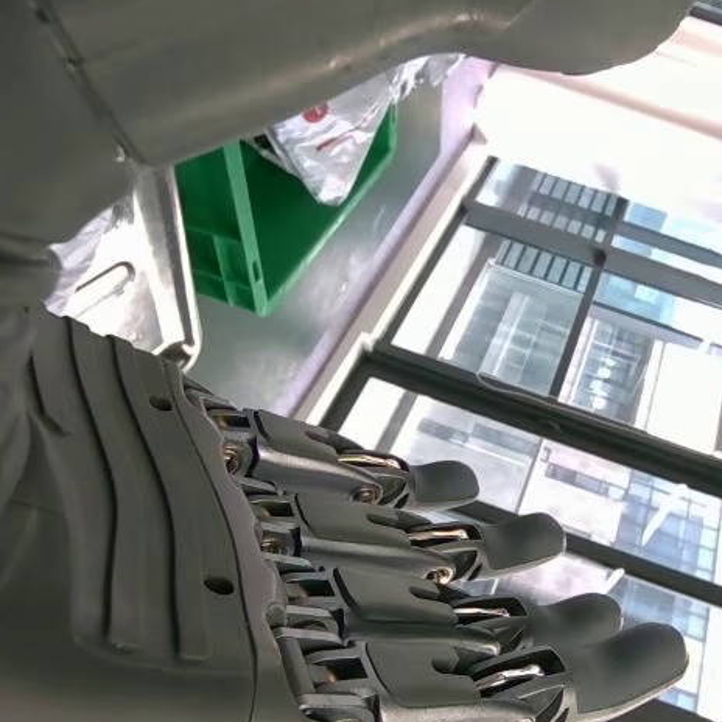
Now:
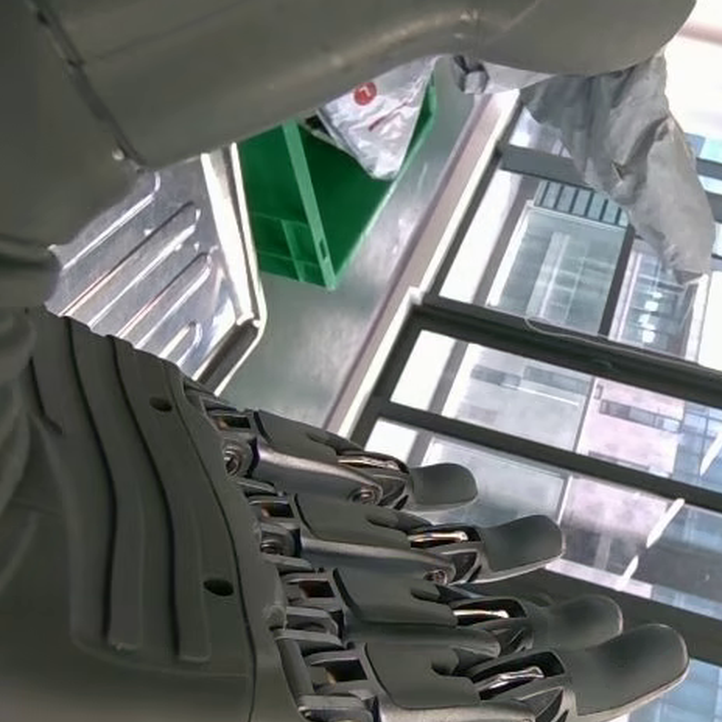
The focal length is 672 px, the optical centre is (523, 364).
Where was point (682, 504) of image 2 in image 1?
[622, 574]
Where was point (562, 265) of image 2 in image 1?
[519, 325]
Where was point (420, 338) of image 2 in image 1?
[368, 385]
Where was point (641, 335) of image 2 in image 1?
[592, 401]
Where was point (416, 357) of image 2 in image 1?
[362, 404]
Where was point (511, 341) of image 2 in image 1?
[461, 396]
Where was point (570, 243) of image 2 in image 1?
[528, 304]
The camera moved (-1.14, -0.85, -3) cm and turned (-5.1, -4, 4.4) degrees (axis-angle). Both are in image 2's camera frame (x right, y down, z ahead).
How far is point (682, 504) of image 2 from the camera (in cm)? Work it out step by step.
Same point in image 1: (622, 574)
Lens distortion: small
Corrected for the turn = (622, 574) rotated by (5.1, 4, -4.4) degrees = (681, 503)
Disparity in x = 681 - 682 = -1 px, too small to triangulate
Estimated depth ≈ 285.1 cm
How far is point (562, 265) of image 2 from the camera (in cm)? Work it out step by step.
Same point in image 1: (519, 325)
Lens distortion: small
Corrected for the turn = (519, 325) rotated by (5.1, 4, -4.4) degrees = (561, 263)
Disparity in y = 263 - 265 = -2 px, too small to triangulate
Estimated depth ≈ 354.5 cm
